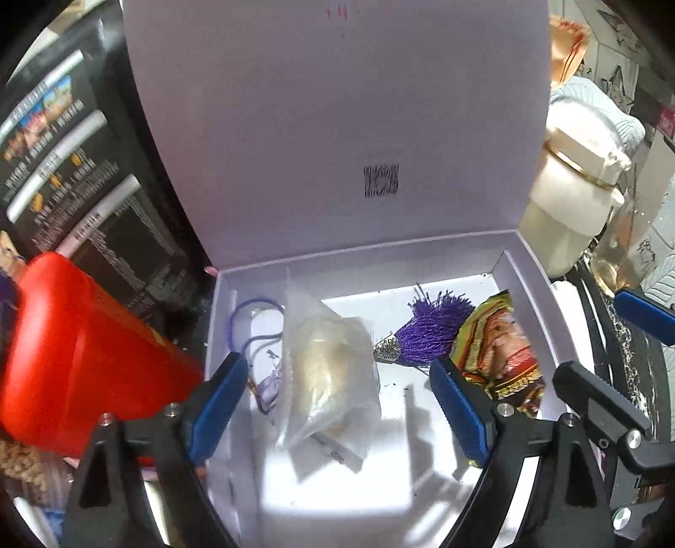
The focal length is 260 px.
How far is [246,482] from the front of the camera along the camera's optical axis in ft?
0.40

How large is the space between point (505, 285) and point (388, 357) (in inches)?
4.12

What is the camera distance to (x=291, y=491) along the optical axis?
0.402ft

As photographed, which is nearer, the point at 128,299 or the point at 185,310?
the point at 128,299

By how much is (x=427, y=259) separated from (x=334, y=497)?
0.546 feet

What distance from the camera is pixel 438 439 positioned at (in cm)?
13.3

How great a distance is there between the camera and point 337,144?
4.07 inches

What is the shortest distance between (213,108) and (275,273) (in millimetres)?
105

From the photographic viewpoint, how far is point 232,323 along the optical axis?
0.541ft

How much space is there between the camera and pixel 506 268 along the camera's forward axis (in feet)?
0.52

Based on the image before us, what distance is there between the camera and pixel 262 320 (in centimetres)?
19.0

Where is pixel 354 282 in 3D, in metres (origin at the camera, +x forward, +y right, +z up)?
(0.177, 0.012, 0.002)

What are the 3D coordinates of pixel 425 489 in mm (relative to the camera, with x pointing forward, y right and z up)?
(116, 55, -126)

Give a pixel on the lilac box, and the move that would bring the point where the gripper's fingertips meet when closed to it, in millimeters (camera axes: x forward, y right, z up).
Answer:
(527, 278), offset (9, 129, 39)

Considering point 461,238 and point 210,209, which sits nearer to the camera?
point 210,209

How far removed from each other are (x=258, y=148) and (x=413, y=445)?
18.4cm

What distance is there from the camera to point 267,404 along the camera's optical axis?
155 millimetres
